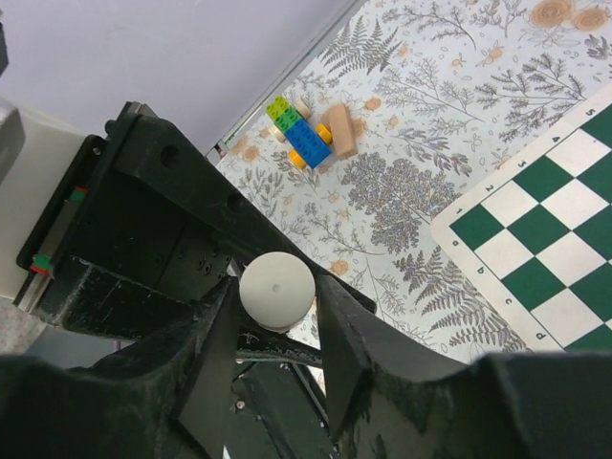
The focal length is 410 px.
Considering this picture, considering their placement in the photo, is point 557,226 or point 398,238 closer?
point 557,226

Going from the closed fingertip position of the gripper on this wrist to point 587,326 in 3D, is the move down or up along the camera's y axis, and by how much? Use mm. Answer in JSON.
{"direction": "down", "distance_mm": 60}

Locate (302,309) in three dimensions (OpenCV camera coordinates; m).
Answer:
(-0.001, 0.024, 0.125)

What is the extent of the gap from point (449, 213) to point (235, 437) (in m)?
0.347

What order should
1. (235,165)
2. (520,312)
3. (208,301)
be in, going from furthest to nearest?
(235,165), (520,312), (208,301)

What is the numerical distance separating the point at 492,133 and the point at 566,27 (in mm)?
135

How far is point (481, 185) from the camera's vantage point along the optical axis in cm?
43.6

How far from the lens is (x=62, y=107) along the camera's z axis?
576mm

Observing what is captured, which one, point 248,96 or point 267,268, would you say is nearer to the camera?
point 267,268

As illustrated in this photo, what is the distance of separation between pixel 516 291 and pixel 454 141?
177 millimetres

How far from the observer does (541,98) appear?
0.438 meters

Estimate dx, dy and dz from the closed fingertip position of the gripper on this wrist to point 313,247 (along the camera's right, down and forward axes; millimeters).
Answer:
(18, 2, 366)

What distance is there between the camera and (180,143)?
0.137 meters

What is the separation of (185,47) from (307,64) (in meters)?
0.187

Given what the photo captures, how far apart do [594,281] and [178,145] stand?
0.369 meters

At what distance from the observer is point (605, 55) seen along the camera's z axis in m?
0.423

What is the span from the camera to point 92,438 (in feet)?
0.125

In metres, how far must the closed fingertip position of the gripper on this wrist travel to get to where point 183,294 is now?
0.051

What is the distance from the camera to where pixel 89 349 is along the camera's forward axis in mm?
664

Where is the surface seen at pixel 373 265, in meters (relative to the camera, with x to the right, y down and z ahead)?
(0.074, 0.040, 0.466)

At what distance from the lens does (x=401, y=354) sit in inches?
3.11

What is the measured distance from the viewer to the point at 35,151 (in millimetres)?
120

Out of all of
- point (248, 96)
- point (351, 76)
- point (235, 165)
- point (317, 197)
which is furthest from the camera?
point (248, 96)

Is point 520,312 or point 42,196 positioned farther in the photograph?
point 520,312

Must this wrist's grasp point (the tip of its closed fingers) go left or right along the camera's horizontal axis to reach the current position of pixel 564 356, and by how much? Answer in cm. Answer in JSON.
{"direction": "right", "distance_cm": 3.2}

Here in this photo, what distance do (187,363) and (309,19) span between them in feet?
2.370

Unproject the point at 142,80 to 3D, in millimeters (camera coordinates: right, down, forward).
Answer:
(-249, -225, 611)
